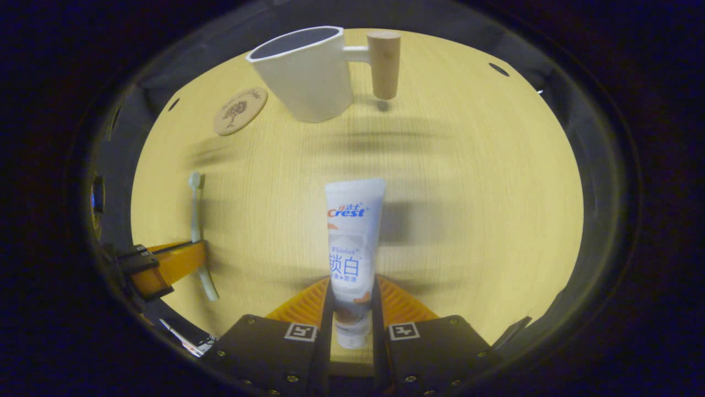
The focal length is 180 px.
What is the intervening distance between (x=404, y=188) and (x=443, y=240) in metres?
0.063

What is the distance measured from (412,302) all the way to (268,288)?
0.138 m

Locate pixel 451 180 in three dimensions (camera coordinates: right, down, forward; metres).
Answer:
(0.091, -0.024, 0.146)

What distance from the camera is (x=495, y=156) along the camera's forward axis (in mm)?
144

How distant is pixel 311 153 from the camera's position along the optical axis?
158 mm

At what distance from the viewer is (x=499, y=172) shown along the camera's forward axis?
0.142m

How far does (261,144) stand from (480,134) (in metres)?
0.244

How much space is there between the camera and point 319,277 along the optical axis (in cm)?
14.6

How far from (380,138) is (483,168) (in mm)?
114

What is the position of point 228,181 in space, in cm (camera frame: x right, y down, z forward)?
(-14.0, -2.8, 16.0)

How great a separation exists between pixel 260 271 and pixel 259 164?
12.4 cm

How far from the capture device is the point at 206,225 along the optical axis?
6.19 inches

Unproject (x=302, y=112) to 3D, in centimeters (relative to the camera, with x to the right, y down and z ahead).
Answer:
(-4.8, -9.7, 14.1)

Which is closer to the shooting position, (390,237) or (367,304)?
(367,304)

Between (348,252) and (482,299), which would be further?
(482,299)

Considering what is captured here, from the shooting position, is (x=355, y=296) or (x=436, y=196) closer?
(x=355, y=296)

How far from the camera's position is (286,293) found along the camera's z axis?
0.476 ft

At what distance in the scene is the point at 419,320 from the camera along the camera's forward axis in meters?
0.072

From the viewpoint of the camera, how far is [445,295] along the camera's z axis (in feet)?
0.440

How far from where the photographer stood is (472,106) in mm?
151

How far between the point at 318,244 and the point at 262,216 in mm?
63
